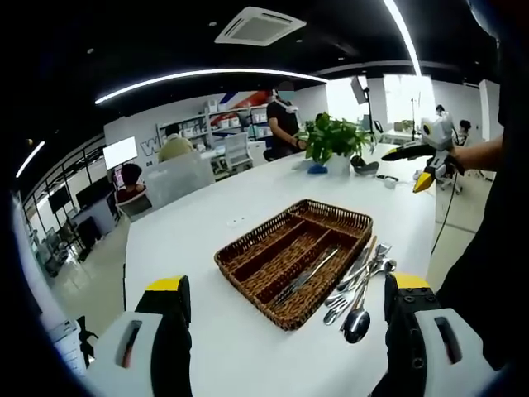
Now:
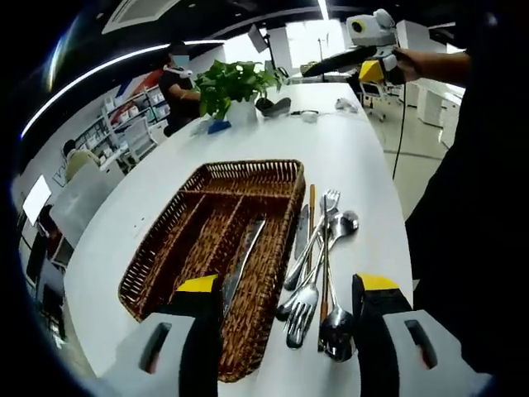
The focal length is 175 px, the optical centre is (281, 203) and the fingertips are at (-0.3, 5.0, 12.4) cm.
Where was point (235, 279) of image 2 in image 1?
[308, 275]
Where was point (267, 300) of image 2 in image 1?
[323, 291]
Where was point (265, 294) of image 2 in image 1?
[324, 287]
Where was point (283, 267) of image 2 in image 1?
[340, 277]
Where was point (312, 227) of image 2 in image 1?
[366, 261]
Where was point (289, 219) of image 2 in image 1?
[353, 252]
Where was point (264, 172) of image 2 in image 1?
[347, 218]
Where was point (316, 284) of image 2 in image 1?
[356, 291]
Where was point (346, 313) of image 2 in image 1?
[366, 314]
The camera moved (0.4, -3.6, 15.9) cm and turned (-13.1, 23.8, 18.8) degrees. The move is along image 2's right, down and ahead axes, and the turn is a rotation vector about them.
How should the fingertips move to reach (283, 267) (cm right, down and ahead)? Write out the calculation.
In image 1: (340, 277)
Lens distortion: small
Without the rotation = (340, 277) rotated by (13.1, -23.8, -18.8) degrees = (277, 222)
Shift in y = 222 − 267 = -45 px
Pixels from centre = 222 − 203 = 19 px
Depth = (focal length × move down − pixels from centre × move ahead) ÷ shift = (175 × (-3.6) − 19 × 15.9) ÷ (-45) = (-630 − 302.1) ÷ (-45) = -932.1 ÷ (-45) = 20.7 cm
Right of the camera ≈ 0.2 cm
Down from the camera ≈ 7.9 cm
From the fingertips = (right, down, depth) − fingertips = (0.2, 7.9, 20.7) − (-0.3, 5.0, 12.4) = (0.5, 2.9, 8.3) cm
If I closed now, would that point be between the fingertips? no
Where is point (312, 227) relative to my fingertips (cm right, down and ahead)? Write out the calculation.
In image 1: (366, 261)
Lens distortion: too large to triangulate
Estimated depth ≈ 26.8 cm
Right of the camera = (x − centre x) × depth ÷ focal length = (312 − 281) × 26.8 ÷ 175 = 4.7 cm
Down from the camera = (y − centre y) × depth ÷ focal length = (227 − 203) × 26.8 ÷ 175 = 3.7 cm
From the fingertips = (right, down, depth) − fingertips = (4.7, 3.7, 26.8) − (-0.3, 5.0, 12.4) = (5.0, -1.3, 14.4) cm
If I closed now, would that point be between the fingertips? no
